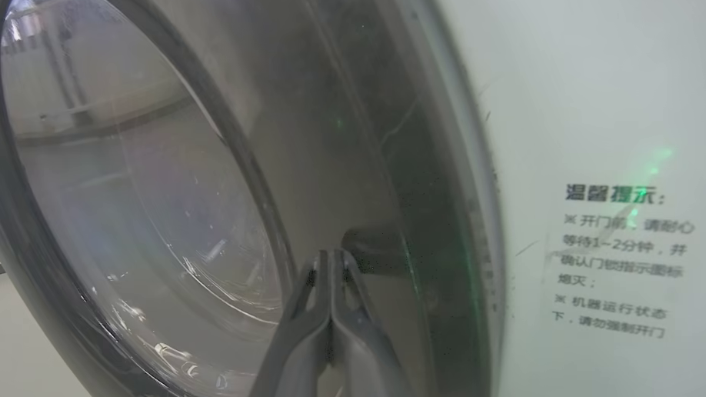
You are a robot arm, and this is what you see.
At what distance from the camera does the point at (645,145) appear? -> 8.4 cm
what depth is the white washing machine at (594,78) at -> 8.5 cm
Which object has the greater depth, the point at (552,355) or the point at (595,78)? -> The point at (552,355)
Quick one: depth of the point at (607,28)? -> 8.1 cm
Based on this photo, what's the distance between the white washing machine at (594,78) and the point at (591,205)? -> 2.9 cm
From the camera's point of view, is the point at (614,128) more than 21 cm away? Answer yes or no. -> No
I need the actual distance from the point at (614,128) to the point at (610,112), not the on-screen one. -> 0.3 cm
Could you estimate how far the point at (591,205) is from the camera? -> 9.3 cm
